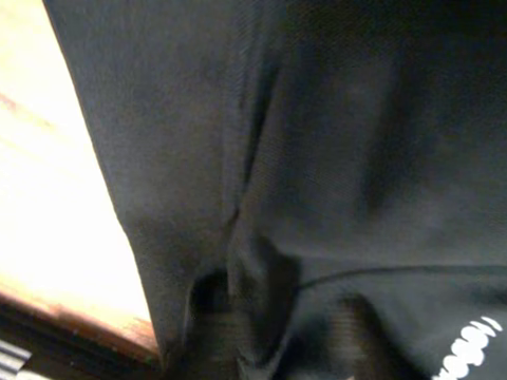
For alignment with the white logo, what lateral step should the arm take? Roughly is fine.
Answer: Right: 8 cm.
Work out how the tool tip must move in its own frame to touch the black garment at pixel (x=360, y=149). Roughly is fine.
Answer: Right: 3 cm; up: 3 cm; forward: 4 cm.
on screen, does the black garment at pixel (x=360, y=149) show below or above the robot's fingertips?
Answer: Above.
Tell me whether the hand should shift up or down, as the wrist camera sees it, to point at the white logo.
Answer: Down.
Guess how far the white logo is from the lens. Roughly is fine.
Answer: 15 cm.
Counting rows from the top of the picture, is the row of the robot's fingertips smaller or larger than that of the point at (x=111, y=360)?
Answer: Smaller.
